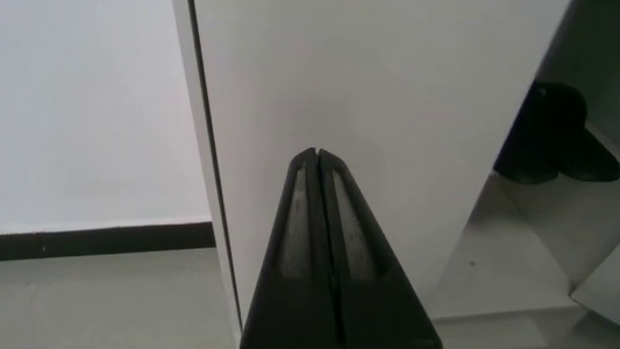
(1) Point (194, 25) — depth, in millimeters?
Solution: Around 194 millimeters.
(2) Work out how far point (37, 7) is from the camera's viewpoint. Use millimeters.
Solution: Depth: 410 millimeters.
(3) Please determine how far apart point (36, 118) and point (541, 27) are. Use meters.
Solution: approx 0.570 meters
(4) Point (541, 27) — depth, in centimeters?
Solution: Maybe 23.6 centimeters.
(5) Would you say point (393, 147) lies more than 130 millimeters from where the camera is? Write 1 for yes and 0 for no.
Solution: 1
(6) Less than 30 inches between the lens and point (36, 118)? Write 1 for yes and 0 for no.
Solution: 1
